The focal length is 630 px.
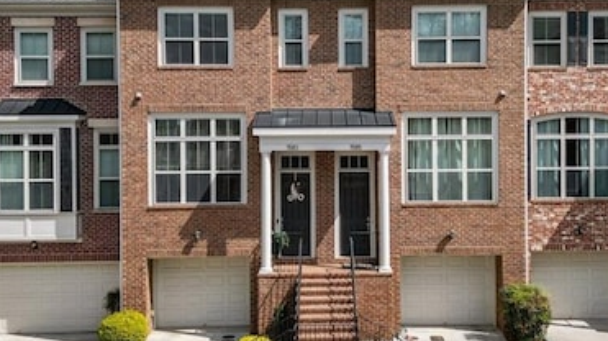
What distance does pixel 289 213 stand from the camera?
16.7 m

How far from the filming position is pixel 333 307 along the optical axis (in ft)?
48.2

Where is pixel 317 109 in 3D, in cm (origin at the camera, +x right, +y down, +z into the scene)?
(35, -161, 1642)

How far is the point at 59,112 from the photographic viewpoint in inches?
662

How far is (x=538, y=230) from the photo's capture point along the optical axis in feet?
54.4

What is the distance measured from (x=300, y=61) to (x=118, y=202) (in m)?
6.19

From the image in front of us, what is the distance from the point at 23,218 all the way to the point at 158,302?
13.4 ft

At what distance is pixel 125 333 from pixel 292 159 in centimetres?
579

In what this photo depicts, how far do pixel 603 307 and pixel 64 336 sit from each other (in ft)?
47.5

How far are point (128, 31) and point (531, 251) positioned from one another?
39.0 feet

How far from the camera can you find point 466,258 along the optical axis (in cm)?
1669

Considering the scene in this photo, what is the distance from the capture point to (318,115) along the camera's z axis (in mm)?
15988

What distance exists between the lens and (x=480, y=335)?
15.9 meters

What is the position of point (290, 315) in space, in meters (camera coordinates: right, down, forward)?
(-0.29, 3.42, 15.15)

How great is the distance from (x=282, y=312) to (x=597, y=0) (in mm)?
11525

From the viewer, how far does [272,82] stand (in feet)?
54.0

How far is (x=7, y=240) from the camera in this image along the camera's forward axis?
16.9 m

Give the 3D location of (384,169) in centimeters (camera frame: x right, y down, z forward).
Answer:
(197, -3, 1540)
